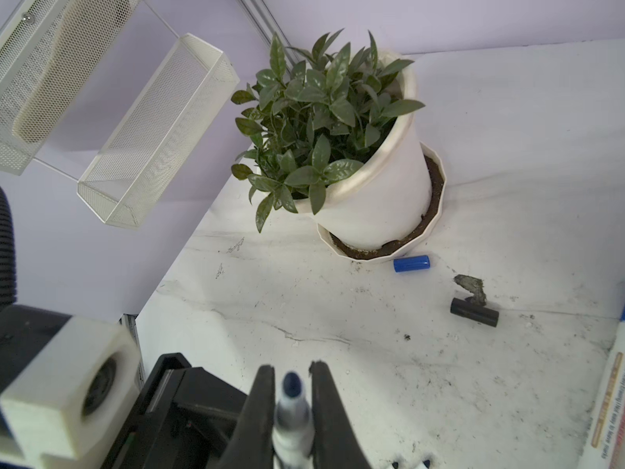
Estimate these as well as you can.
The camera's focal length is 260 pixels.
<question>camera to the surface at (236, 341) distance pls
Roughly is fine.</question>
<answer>Roughly 39 cm</answer>
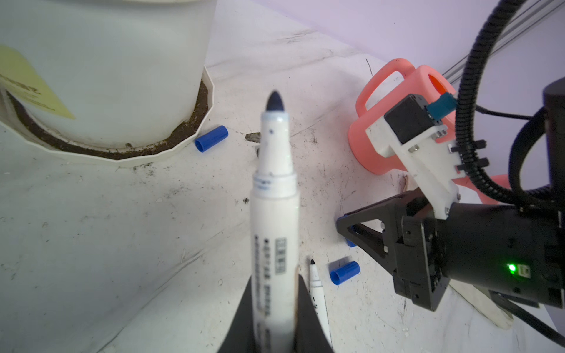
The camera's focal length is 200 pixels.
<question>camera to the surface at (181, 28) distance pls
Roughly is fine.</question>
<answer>Roughly 10 cm</answer>
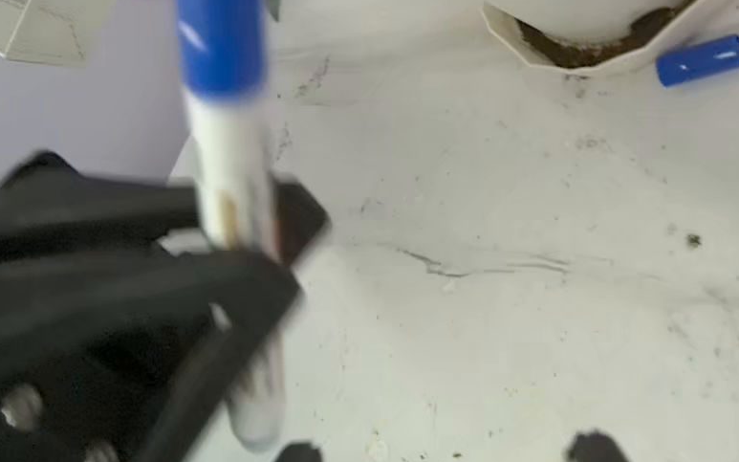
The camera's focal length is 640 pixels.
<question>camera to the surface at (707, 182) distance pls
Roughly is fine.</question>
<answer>Roughly 25 cm</answer>
